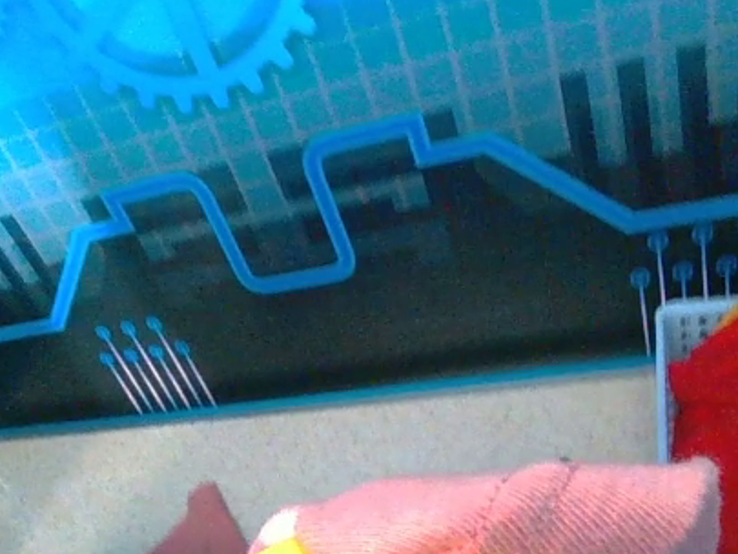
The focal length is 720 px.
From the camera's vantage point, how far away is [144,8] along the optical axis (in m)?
0.599

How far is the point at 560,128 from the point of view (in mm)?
604

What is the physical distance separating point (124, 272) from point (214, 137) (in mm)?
209

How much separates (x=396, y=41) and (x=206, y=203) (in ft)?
0.810

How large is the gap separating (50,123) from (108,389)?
0.359 meters

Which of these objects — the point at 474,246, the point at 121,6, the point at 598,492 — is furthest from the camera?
the point at 474,246

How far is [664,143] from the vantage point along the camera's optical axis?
1.956ft

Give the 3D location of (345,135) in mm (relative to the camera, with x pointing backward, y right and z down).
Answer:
(-638, -22, -124)

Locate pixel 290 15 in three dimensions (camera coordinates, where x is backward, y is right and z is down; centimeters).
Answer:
(-58.4, -6.4, -21.1)

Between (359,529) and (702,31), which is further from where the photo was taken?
(702,31)

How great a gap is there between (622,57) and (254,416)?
0.531 metres

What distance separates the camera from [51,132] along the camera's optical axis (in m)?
0.683

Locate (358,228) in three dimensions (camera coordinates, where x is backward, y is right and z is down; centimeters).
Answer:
(-69.2, -1.1, -4.6)

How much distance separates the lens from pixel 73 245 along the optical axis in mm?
761

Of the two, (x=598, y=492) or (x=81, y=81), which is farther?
(x=81, y=81)

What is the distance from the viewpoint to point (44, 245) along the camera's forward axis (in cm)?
76.7

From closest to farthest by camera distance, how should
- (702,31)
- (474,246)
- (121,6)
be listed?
(702,31)
(121,6)
(474,246)

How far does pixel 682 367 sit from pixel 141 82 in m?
0.522

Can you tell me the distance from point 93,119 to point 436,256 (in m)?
0.350

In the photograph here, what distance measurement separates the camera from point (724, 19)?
536 mm

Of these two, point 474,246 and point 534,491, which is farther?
point 474,246

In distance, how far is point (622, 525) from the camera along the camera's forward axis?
0.074 meters

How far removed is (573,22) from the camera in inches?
21.82
